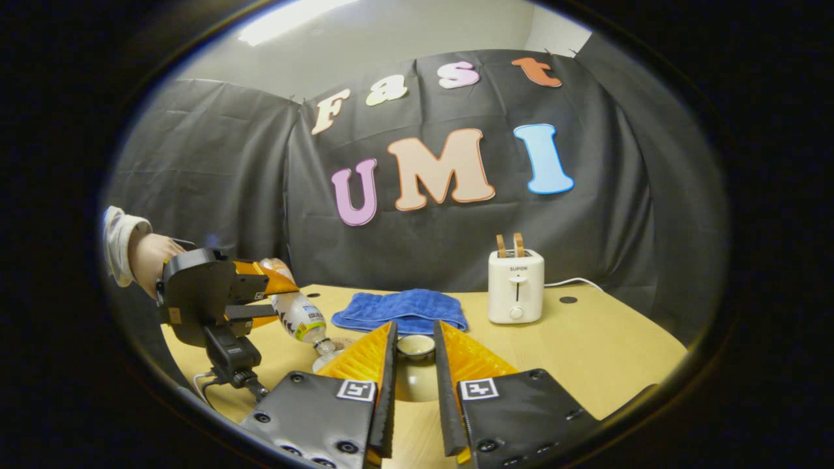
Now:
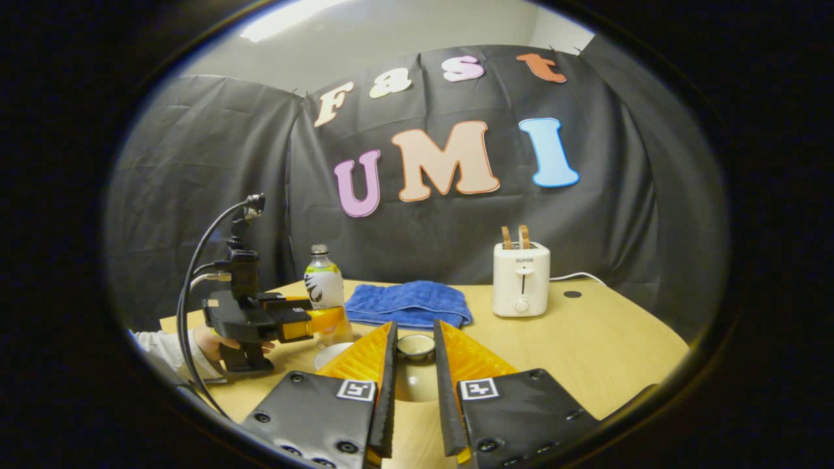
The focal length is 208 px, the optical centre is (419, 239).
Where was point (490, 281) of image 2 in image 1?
[485, 289]
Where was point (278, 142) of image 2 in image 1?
[276, 149]
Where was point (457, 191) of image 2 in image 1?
[453, 200]
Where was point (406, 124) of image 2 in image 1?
[402, 132]
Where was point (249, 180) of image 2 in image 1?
[247, 188]
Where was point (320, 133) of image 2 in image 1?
[318, 141]
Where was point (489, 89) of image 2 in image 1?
[484, 96]
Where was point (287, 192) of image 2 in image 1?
[284, 200]
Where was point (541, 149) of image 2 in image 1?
[536, 156]
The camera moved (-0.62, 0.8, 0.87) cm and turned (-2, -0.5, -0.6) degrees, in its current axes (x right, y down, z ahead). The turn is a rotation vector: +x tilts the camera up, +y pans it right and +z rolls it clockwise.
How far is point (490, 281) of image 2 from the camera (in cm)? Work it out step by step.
Same point in image 1: (485, 289)
Lens distortion: too large to triangulate
Depth ≈ 72.5 cm
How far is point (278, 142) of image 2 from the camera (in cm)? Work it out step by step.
Same point in image 1: (276, 149)
Lens distortion: too large to triangulate
Depth ≈ 101.4 cm
